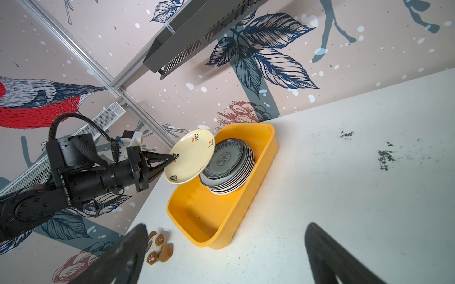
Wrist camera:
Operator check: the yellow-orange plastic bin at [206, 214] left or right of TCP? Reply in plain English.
That's left.

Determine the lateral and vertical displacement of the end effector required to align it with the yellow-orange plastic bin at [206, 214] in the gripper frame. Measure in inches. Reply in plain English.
Shift 2.2 inches left and 12.2 inches down.

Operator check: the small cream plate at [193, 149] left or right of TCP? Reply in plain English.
That's left.

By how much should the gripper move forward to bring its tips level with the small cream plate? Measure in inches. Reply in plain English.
12.1 inches from the fingertips.

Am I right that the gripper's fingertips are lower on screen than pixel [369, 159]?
Yes.

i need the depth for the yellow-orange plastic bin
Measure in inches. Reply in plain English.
Roughly 18.5 inches.

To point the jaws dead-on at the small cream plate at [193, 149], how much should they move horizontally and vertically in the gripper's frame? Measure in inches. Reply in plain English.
You'd move 3.3 inches left and 5.0 inches down.

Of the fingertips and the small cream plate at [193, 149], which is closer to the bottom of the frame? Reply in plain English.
The fingertips are closer to the bottom edge than the small cream plate at [193, 149].

